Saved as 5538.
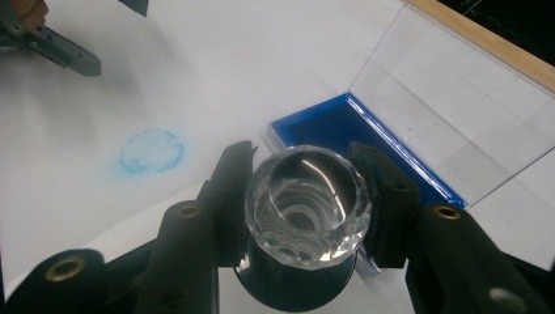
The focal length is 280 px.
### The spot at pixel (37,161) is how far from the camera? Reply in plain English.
In camera coordinates, the spot at pixel (37,161) has a depth of 215 mm.

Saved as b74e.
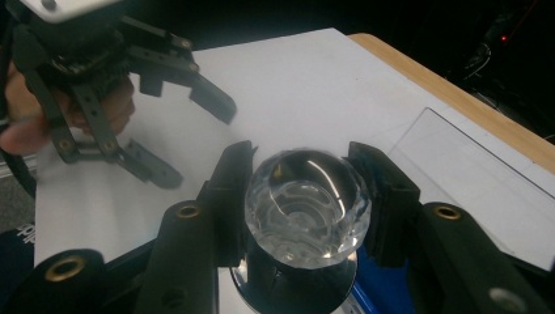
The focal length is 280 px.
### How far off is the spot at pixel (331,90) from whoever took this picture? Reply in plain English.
The z-distance from the camera to the spot at pixel (331,90) is 405 mm.

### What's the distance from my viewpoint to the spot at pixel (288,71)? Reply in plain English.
The spot at pixel (288,71) has a depth from the camera of 430 mm.

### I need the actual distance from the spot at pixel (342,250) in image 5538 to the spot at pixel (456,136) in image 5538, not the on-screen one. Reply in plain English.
The direct distance between the spot at pixel (342,250) in image 5538 and the spot at pixel (456,136) in image 5538 works out to 237 mm.

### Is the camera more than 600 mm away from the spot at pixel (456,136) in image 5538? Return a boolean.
False

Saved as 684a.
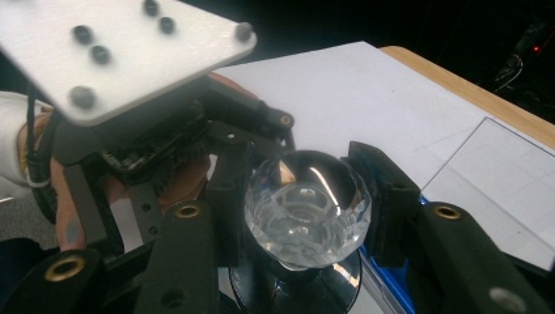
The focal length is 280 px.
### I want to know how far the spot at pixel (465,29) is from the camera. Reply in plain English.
The range from the camera to the spot at pixel (465,29) is 1199 mm.

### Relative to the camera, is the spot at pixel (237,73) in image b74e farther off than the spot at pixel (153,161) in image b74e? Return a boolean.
True

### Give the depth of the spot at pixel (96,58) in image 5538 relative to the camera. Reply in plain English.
The camera is separated from the spot at pixel (96,58) in image 5538 by 199 mm.

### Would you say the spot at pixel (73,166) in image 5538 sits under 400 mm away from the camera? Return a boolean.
True

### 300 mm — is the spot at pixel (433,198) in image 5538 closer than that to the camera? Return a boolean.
True

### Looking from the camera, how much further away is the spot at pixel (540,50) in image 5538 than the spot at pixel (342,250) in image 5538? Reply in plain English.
Relative to the spot at pixel (342,250) in image 5538, the spot at pixel (540,50) in image 5538 is further back by 1308 mm.

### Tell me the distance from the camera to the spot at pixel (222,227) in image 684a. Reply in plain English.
Along the camera's viewing axis, the spot at pixel (222,227) in image 684a is 79 mm out.

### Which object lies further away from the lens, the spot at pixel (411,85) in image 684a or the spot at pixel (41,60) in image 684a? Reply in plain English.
Of the spot at pixel (411,85) in image 684a and the spot at pixel (41,60) in image 684a, the more remote from the camera is the spot at pixel (411,85) in image 684a.

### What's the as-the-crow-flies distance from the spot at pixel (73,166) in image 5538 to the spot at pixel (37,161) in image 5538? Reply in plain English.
A straight line from the spot at pixel (73,166) in image 5538 to the spot at pixel (37,161) in image 5538 would be 28 mm long.

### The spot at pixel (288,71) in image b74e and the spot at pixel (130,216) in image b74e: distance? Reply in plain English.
Straight-line distance, the spot at pixel (288,71) in image b74e to the spot at pixel (130,216) in image b74e: 298 mm.

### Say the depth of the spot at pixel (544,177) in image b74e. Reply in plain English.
Measured from the camera, the spot at pixel (544,177) in image b74e is 321 mm away.

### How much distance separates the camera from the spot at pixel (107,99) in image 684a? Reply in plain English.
The spot at pixel (107,99) in image 684a is at a depth of 76 mm.

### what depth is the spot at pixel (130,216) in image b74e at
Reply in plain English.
The distance between the camera and the spot at pixel (130,216) in image b74e comes out to 244 mm.

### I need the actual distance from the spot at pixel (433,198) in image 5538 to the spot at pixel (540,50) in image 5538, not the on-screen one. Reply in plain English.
The Euclidean distance from the spot at pixel (433,198) in image 5538 to the spot at pixel (540,50) in image 5538 measures 1771 mm.

